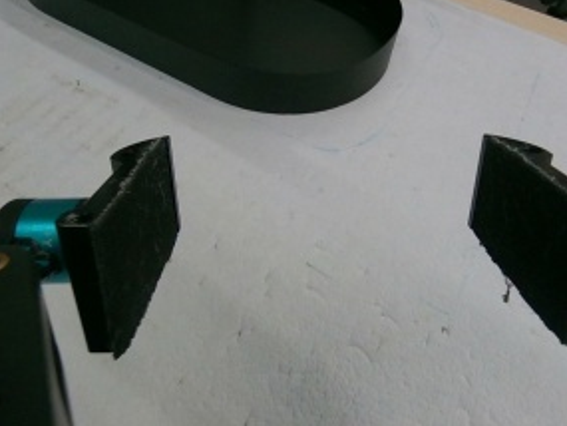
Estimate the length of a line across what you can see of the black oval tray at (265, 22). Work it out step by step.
Actual span ≈ 20.8 cm
Opposite edges: (82, 30), (396, 30)
Apparent span = 396 − 82 = 314 px
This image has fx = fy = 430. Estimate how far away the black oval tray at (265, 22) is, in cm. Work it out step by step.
Distance from the camera = focal length × actual span / apparent span = 430 × 20.8 / 314 = 28.5 cm
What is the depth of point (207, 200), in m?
0.212
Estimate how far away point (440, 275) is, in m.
0.195
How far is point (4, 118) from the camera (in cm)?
23.6
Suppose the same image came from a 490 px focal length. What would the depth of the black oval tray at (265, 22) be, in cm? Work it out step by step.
Distance from the camera = focal length × actual span / apparent span = 490 × 20.8 / 314 = 32.5 cm
